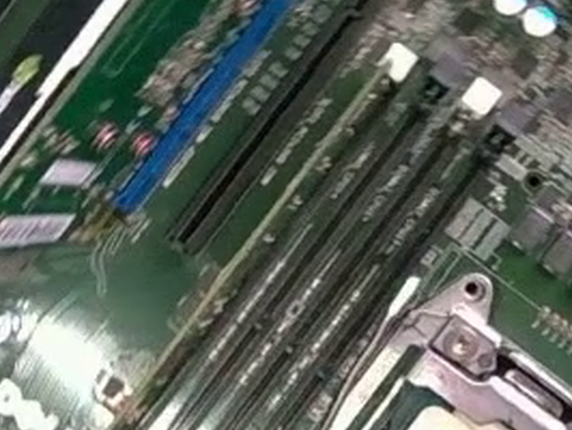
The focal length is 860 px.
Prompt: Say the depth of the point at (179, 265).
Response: 9.1 in

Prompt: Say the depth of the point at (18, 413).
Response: 9.4 in

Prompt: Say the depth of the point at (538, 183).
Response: 8.6 in

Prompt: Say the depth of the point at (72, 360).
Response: 9.3 in

